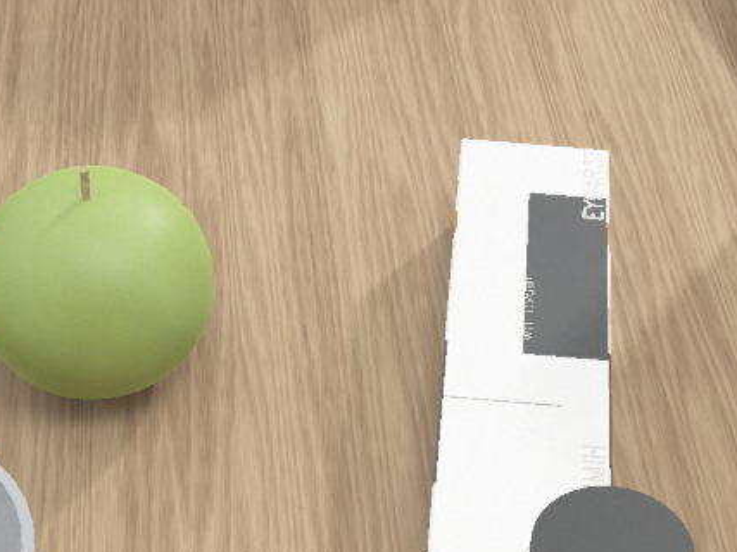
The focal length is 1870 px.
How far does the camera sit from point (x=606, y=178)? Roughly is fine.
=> approx. 59cm
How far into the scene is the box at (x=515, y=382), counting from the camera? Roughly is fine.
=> approx. 52cm
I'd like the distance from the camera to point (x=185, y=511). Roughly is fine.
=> approx. 52cm
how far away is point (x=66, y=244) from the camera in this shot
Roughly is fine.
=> approx. 52cm
